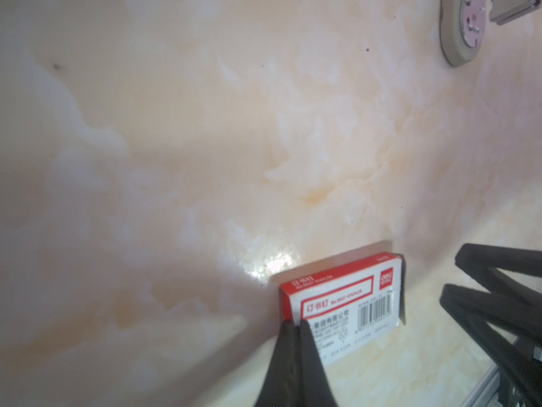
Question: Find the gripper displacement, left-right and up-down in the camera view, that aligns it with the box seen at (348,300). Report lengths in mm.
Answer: 27 mm right, then 1 mm up

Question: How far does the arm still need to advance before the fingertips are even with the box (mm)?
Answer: around 15 mm

